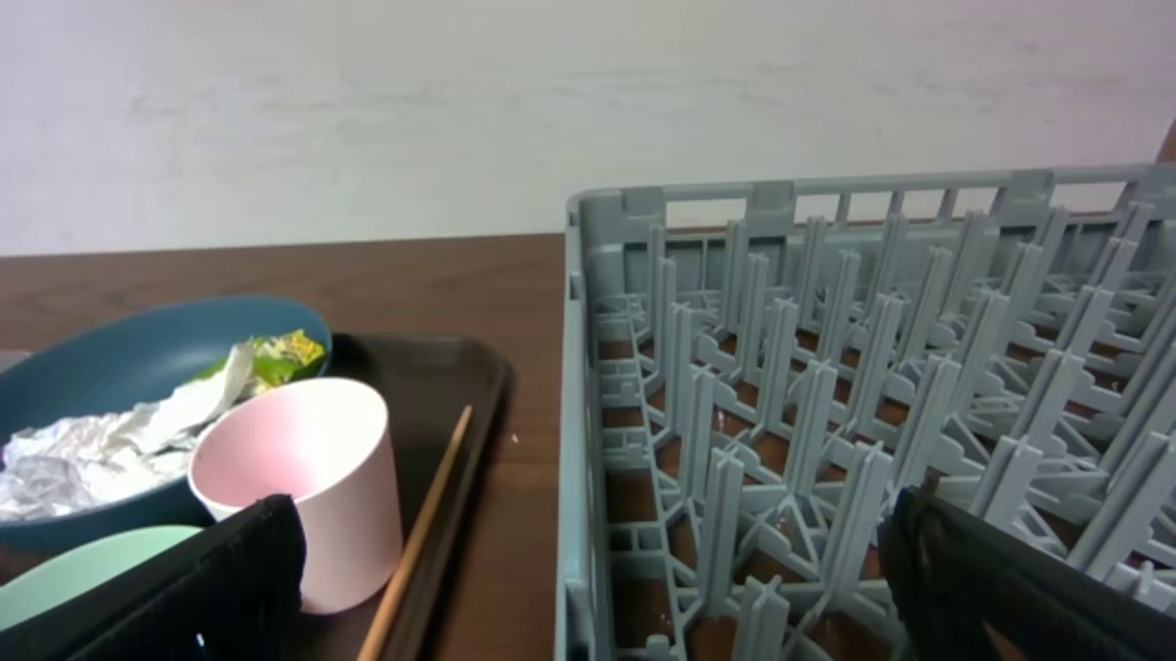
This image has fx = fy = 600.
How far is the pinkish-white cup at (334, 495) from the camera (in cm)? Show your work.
Physical size ≈ 9.7 cm
Opposite edges: (246, 403), (397, 561)
Apparent size = √((397 - 246)² + (561 - 403)²) = 219 px
Depth = focal length × physical size / apparent size = 600 × 9.7 / 219 = 26.6 cm
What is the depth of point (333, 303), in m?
0.513
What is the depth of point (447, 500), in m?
0.314
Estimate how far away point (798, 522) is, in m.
0.276
